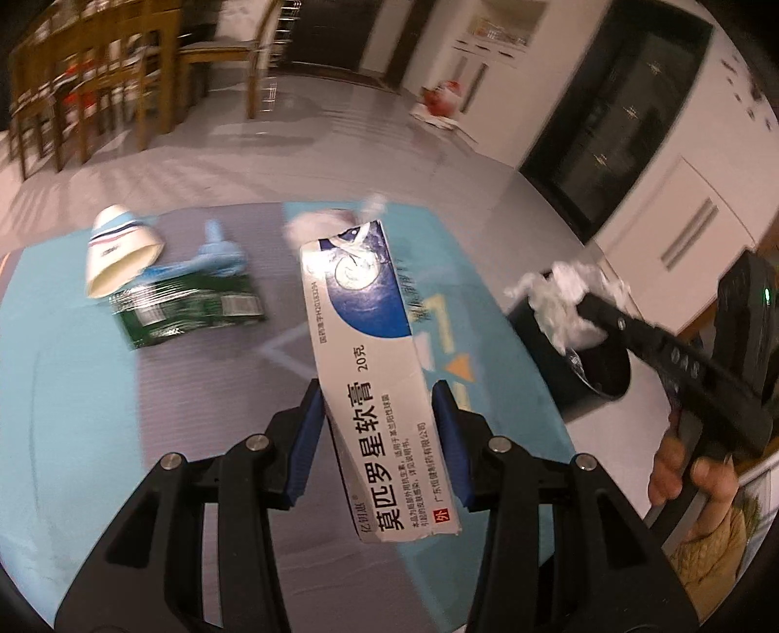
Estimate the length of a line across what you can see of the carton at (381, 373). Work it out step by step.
Physical size ≈ 4.0 cm
Opposite edges: (320, 388), (420, 364)
Size in the image = sqrt((420 - 320)^2 + (388 - 364)^2) = 103 px
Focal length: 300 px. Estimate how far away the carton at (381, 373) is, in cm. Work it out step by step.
Depth = focal length * physical size / size in the image = 300 * 4.0 / 103 = 11.7 cm
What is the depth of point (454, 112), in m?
2.097
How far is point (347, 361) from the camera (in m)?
0.115
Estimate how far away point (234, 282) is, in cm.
25.4
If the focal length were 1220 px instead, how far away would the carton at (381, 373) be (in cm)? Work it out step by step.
Depth = focal length * physical size / size in the image = 1220 * 4.0 / 103 = 47.4 cm
